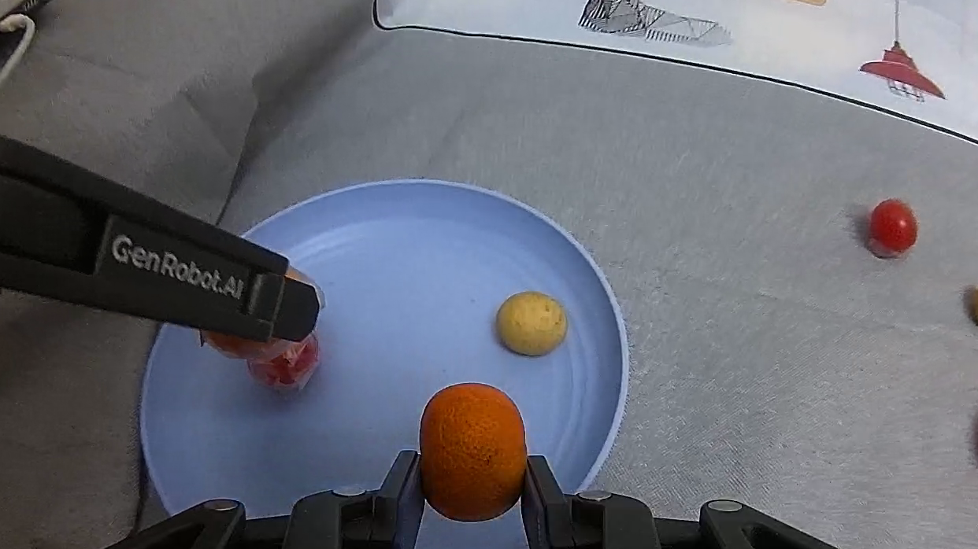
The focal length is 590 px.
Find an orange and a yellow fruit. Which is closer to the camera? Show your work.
Orange: at (472, 436), depth ≈ 12.8 cm
Yellow fruit: at (528, 319), depth ≈ 23.3 cm
Compare the depths: 12.8 < 23.3
Closer to the camera: orange
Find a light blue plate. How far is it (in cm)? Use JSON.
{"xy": [415, 267], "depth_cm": 27.4}
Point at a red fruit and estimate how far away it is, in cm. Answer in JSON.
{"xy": [892, 227], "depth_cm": 25.2}
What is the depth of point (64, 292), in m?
0.07
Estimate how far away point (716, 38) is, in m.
0.40
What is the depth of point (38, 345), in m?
0.21
